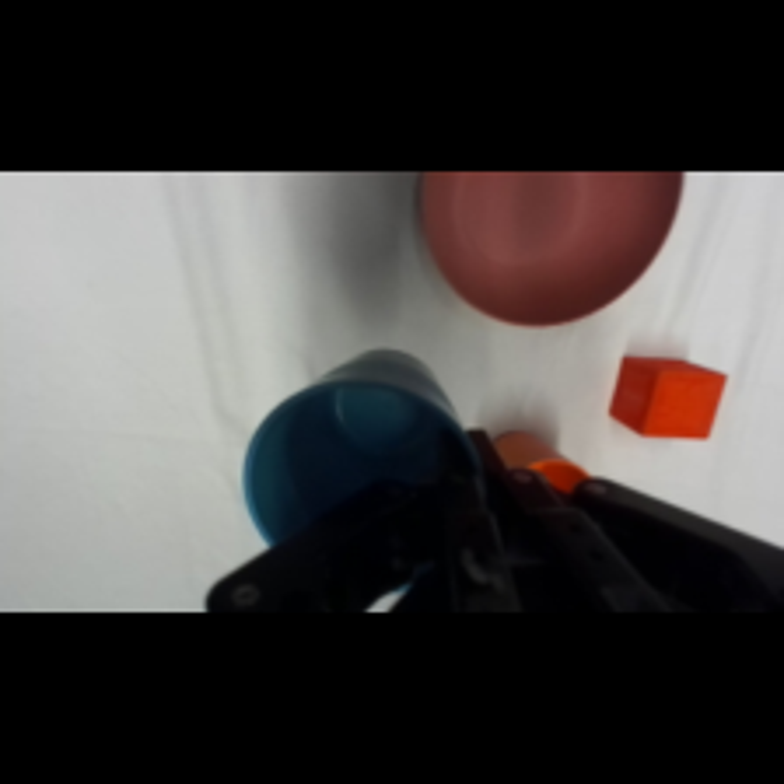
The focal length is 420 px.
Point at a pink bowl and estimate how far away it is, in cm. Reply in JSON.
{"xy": [533, 250], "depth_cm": 34.6}
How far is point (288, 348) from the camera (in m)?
0.367
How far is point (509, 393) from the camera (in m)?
0.387
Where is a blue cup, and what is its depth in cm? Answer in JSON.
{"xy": [383, 414], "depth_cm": 20.9}
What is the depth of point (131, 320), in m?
0.355
